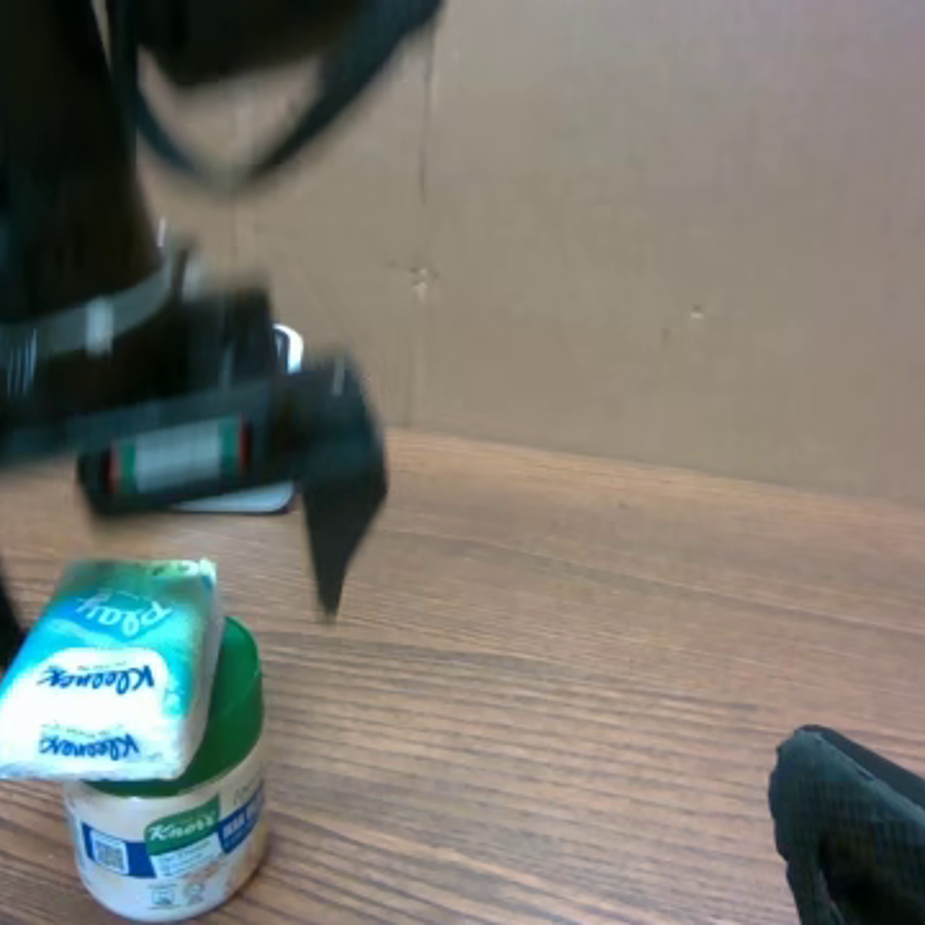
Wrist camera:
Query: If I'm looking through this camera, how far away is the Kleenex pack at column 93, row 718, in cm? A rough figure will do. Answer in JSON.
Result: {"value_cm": 21}
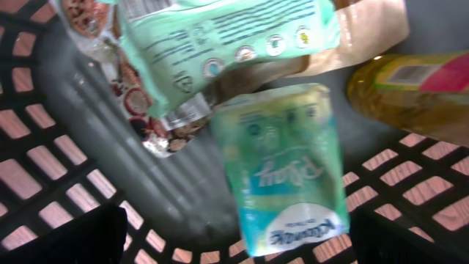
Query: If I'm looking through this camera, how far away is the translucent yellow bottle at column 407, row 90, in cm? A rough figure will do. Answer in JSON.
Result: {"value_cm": 14}
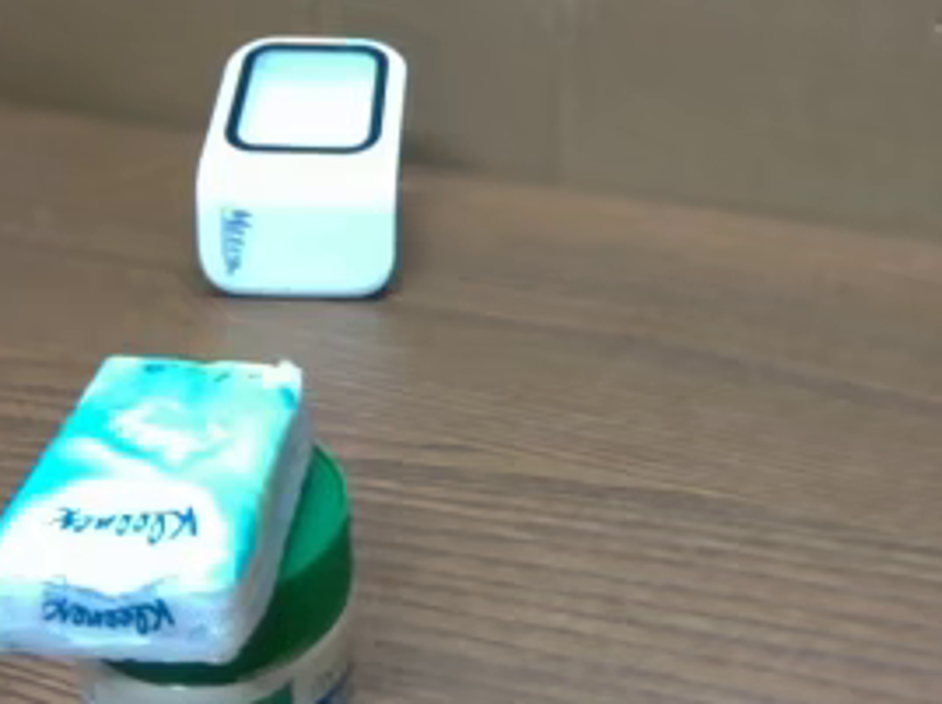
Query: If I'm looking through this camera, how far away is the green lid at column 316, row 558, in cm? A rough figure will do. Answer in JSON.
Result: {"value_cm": 25}
